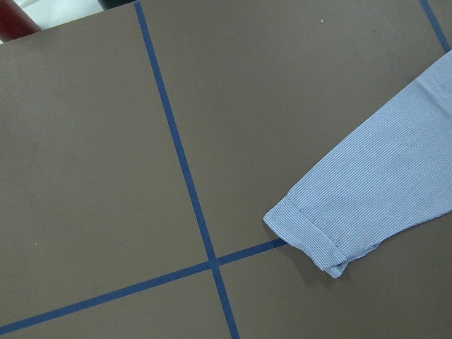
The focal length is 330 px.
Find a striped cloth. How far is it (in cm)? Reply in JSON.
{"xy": [382, 183], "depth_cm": 43.2}
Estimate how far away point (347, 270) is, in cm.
41.6
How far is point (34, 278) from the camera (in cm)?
42.9
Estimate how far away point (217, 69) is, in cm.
47.0
